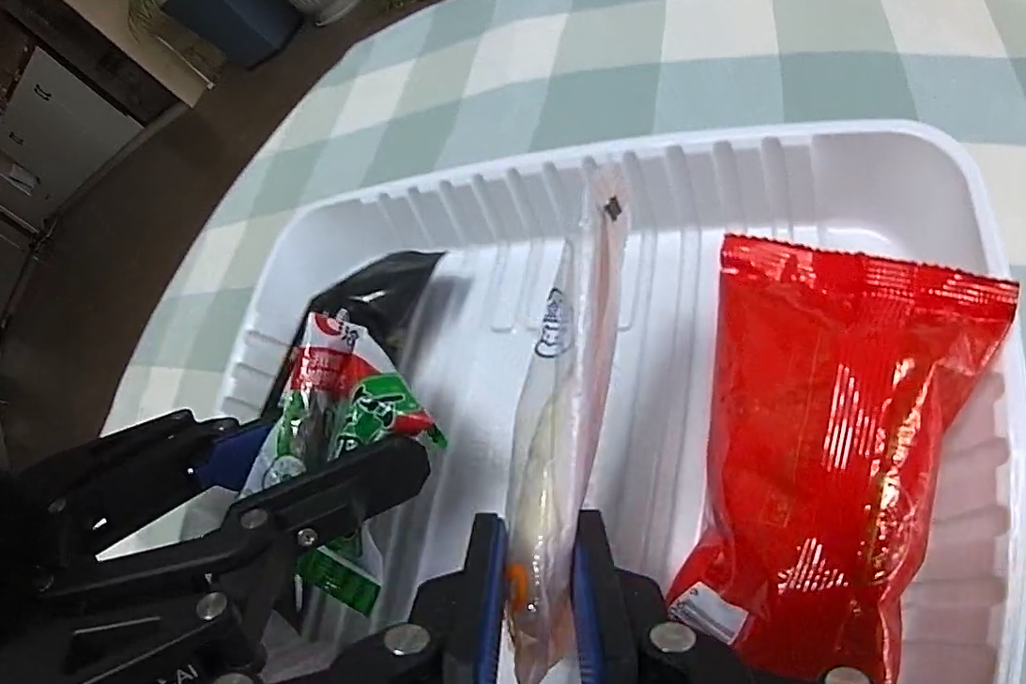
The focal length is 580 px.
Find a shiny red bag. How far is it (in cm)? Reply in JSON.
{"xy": [847, 361], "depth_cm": 10.8}
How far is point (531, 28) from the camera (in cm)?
27.1
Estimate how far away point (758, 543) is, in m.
0.111
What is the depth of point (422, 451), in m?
0.154
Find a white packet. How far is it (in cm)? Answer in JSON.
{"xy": [559, 412], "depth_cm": 11.8}
